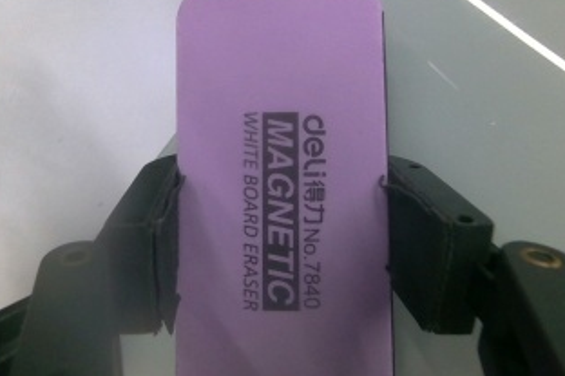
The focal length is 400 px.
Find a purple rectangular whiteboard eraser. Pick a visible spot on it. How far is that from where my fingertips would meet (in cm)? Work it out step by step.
Where the fingertips would meet: pixel (275, 183), depth ≈ 11.2 cm
Purple rectangular whiteboard eraser: pixel (285, 291), depth ≈ 8.8 cm
Forward = object depth - fingertip depth = 8.8 - 11.2 = -2.4 cm
Right of the fingertips ≈ 0.0 cm
Down from the fingertips ≈ 2.3 cm
Distance = √(forward² + right² + down²) = √((-2.4)² + 0.0² + 2.3²) = 3.3 cm
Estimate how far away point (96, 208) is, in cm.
26.4
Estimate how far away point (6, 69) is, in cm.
31.0
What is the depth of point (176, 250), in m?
0.087
